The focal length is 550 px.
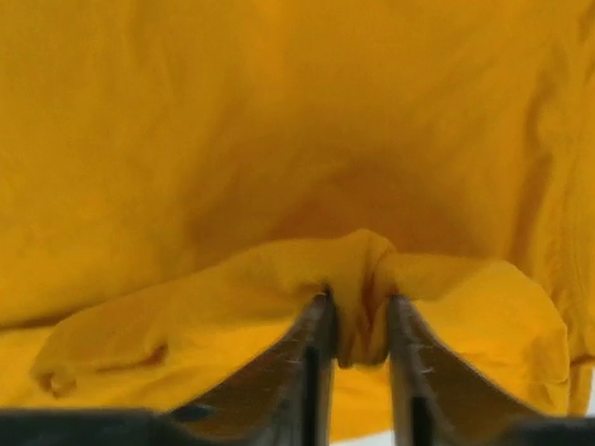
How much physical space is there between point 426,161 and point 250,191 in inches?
3.17

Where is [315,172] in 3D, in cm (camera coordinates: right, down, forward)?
(0.9, -2.3, 24.6)

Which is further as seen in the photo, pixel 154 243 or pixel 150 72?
pixel 154 243

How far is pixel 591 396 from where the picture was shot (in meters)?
0.294

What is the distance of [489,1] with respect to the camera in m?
0.222

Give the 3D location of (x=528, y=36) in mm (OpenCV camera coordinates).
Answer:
(101, -82, 227)

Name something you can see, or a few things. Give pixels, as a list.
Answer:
- cloth [360,288]

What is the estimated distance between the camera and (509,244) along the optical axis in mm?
260

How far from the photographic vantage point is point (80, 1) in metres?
0.221

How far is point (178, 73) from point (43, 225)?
0.089 m

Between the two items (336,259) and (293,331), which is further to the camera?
(336,259)

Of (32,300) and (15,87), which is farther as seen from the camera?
(32,300)

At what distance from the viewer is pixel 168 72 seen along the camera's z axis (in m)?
0.231

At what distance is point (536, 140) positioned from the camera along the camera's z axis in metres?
0.243

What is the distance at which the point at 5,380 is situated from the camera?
0.278 metres

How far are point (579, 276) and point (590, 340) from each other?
0.131ft

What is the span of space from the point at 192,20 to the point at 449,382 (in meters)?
0.187

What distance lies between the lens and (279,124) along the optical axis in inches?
9.39
